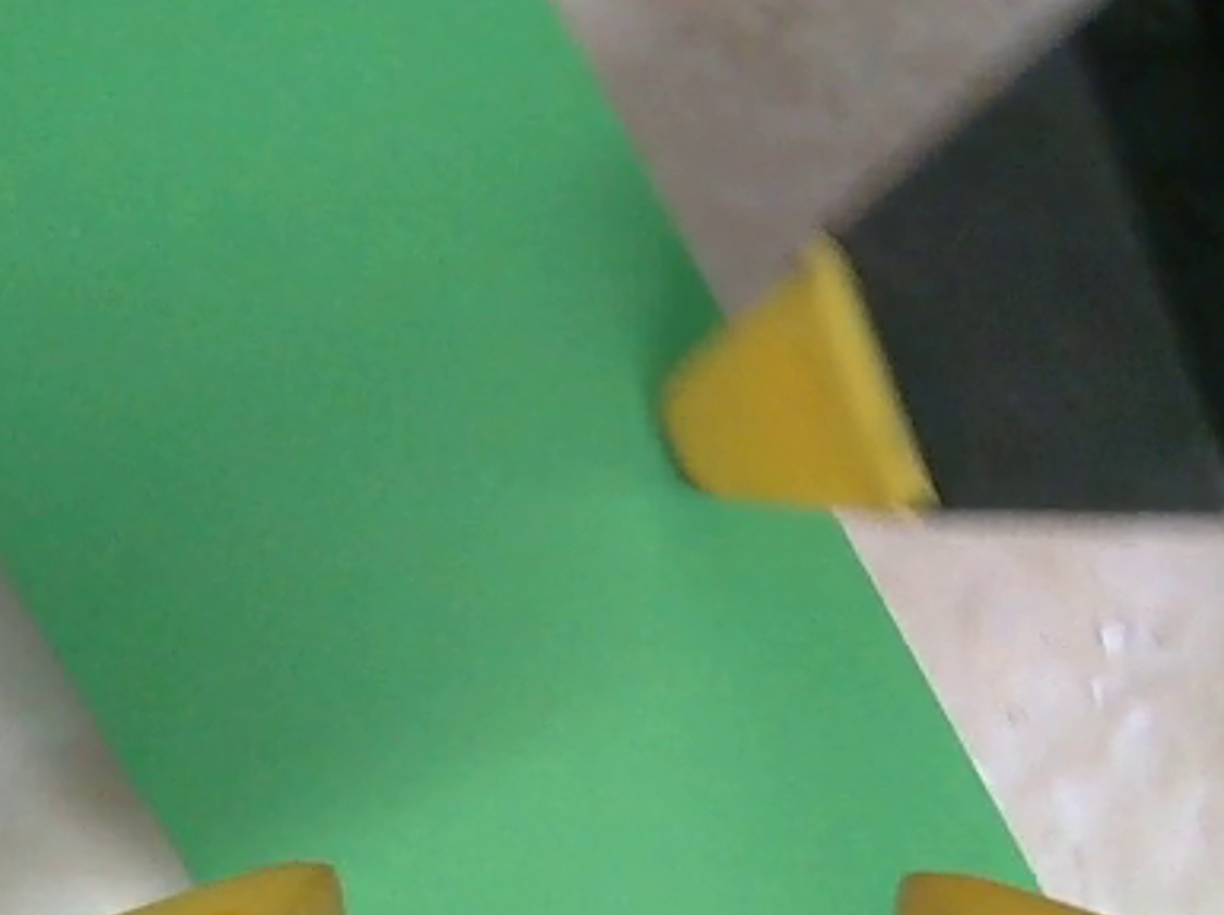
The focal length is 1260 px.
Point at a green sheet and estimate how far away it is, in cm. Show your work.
Pixel: (189, 141)
Edge pixels: (66, 657), (691, 272)
Apparent size = sqrt((691 - 66)**2 + (657 - 272)**2) = 734 px
Physical size ~ 10.4 cm
Distance = focal length * physical size / apparent size = 1260 * 10.4 / 734 = 17.9 cm
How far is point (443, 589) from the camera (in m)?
0.175
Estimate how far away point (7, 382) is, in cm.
16.2
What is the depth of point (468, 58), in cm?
18.2
